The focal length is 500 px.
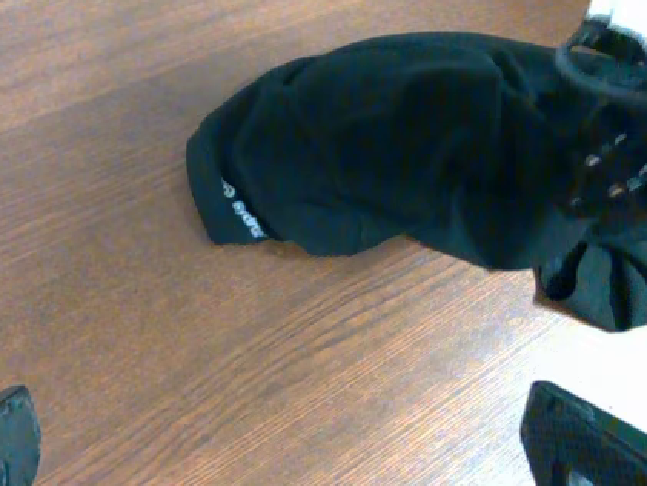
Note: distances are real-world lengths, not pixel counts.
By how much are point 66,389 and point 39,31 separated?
301mm

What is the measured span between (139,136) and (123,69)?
6.8cm

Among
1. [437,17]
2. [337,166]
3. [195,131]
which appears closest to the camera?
[337,166]

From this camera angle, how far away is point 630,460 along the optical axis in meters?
0.071

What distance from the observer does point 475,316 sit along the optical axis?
0.383 m

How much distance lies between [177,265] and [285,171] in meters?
0.102

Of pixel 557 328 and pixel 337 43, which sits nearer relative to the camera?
pixel 557 328

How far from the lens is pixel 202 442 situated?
12.09 inches

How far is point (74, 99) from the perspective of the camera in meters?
0.383

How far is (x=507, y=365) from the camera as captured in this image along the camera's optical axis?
373 millimetres

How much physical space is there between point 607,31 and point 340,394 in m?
0.273

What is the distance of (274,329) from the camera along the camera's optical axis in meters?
0.345

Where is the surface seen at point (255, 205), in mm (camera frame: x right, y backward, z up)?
(-49, -358, 27)

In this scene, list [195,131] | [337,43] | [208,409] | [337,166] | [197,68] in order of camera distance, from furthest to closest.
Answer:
[337,43], [197,68], [195,131], [337,166], [208,409]

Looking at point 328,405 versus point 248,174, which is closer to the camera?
point 328,405

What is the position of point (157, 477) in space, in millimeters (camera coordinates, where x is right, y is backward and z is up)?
(-100, -294, -141)

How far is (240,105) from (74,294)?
0.182 meters

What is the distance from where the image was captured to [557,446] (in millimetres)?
88

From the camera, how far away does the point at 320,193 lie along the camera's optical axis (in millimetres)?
357

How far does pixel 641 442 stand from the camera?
0.240 ft

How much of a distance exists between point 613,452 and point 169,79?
412mm

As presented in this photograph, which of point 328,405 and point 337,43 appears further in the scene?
point 337,43

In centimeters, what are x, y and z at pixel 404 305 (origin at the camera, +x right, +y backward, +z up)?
(5.9, -37.4, -4.6)
